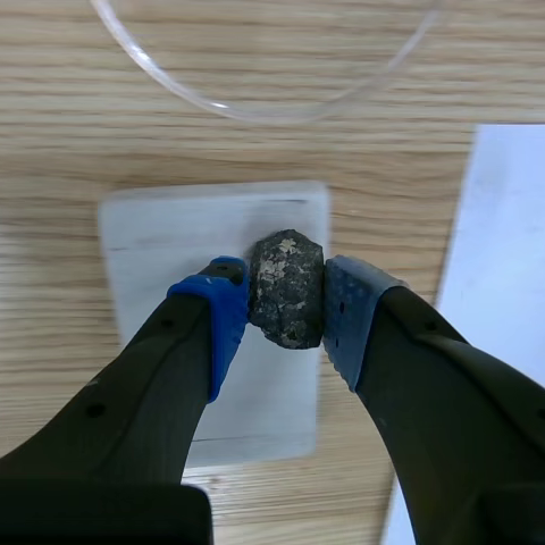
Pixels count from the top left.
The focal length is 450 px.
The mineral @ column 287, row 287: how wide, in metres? Close to 0.021 metres.
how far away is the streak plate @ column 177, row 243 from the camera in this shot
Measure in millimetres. Approximately 117 millimetres.
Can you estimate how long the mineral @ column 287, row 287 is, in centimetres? close to 3.5 centimetres
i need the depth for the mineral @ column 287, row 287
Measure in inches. Roughly 5.0 inches.
